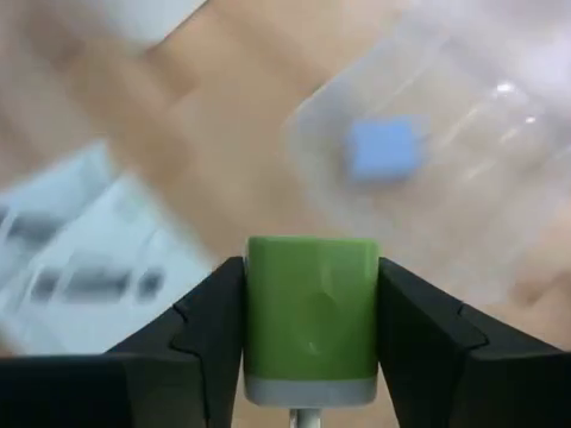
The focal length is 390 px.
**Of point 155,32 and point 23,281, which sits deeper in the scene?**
Point 155,32

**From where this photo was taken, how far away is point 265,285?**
About 90mm

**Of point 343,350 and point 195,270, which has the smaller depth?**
Point 343,350

